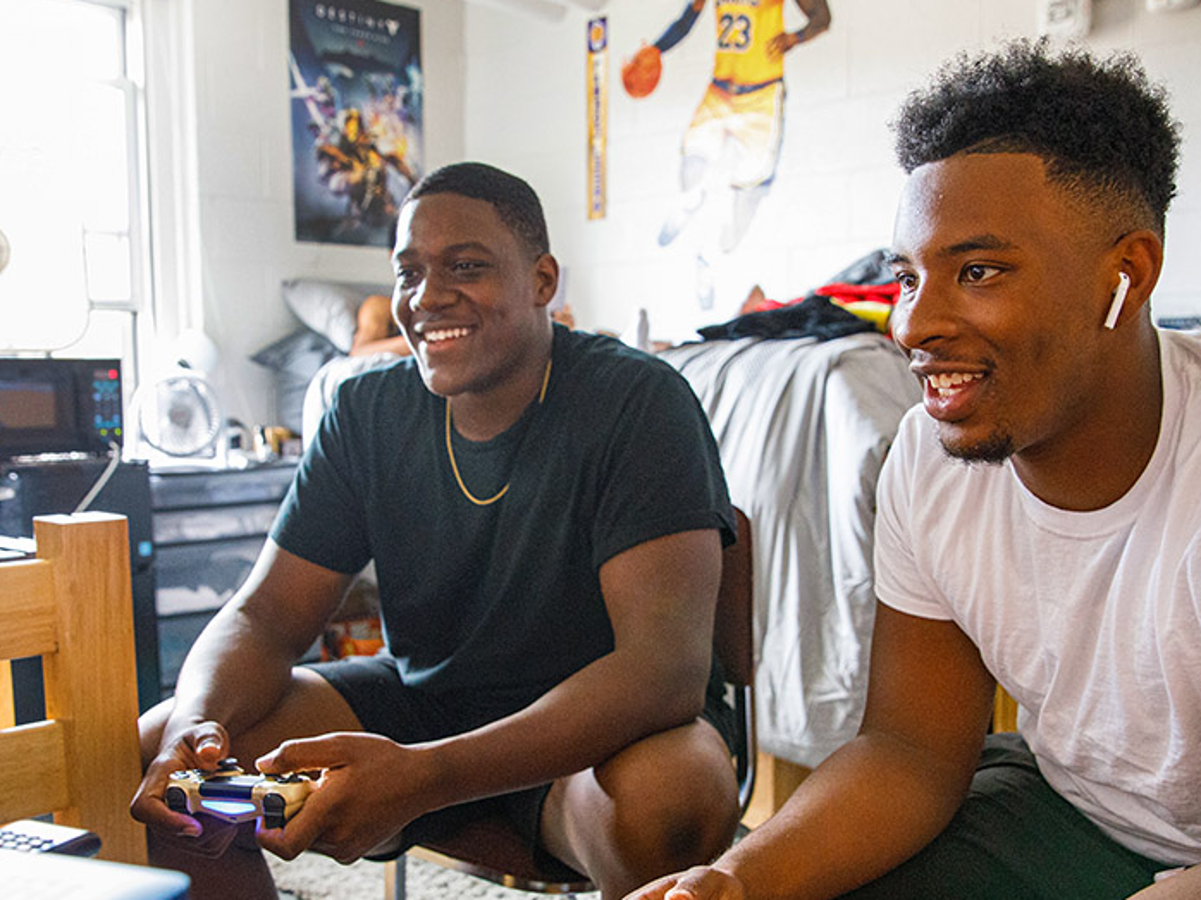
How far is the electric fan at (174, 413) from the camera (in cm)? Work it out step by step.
Endpoints: (179, 368), (179, 458)
Physical size ≈ 24.7 cm
Size in pixels = 458 − 368 = 90 px
Focal length ≈ 1250 px
Distance from the camera = focal length × physical size / size in pixels = 1250 × 24.7 / 90 = 343.1 cm
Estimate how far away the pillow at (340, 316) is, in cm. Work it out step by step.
Endpoints: (282, 289), (385, 289)
Physical size ≈ 34.3 cm
Size in pixels = 385 − 282 = 103 px
Distance from the camera = focal length × physical size / size in pixels = 1250 × 34.3 / 103 = 416.3 cm
